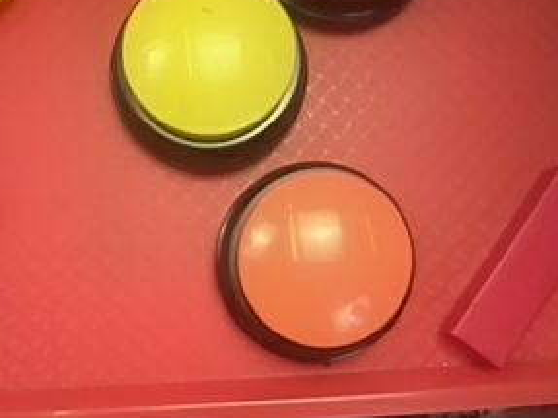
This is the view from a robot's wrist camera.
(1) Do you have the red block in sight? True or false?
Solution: true
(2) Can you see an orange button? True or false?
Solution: true
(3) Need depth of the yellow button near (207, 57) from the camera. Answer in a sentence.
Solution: Its depth is about 27.9 cm.
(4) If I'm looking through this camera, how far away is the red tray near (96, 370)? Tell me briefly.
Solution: Maybe 28.4 cm.
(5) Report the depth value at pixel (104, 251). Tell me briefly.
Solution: 29.3 cm or so.
